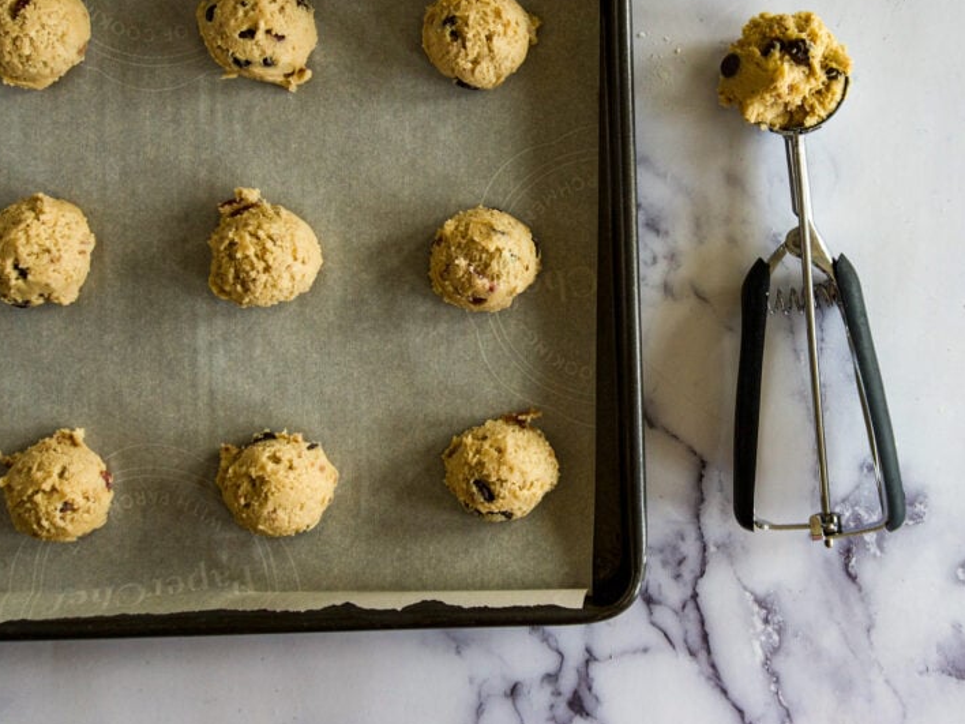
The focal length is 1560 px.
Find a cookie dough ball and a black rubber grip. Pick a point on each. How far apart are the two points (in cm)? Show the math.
Cookie dough ball: at (785, 71), depth ≈ 55.4 cm
Black rubber grip: at (871, 387), depth ≈ 56.6 cm
Difference across the image ≈ 11.8 cm
Depth difference = 56.6 − 55.4 = 1.2 cm
Straight-line distance = √(difference across the image² + depth difference²) = √(11.8² + 1.2²) = 11.9 cm
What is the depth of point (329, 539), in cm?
57.6
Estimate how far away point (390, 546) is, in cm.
57.7
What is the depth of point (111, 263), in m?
0.576
